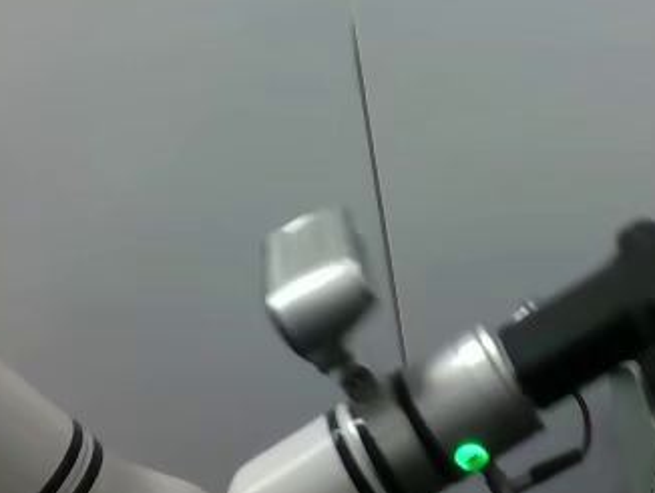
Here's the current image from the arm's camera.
Operator: Under 120 cm from the camera, the spot at pixel <244, 387>?
Robot: Yes
Operator: Check which of the spot at pixel <497, 278> and the spot at pixel <396, 489> is farther from the camera.
Robot: The spot at pixel <497, 278>
Operator: Distance of the spot at pixel <37, 383> relative to the spot at pixel <187, 121>?
Robot: 18.0 cm
Operator: Depth to the spot at pixel <37, 383>, please.
Robot: 74.7 cm
Operator: How far back from the lens is the spot at pixel <250, 306>?
Robot: 76.3 cm
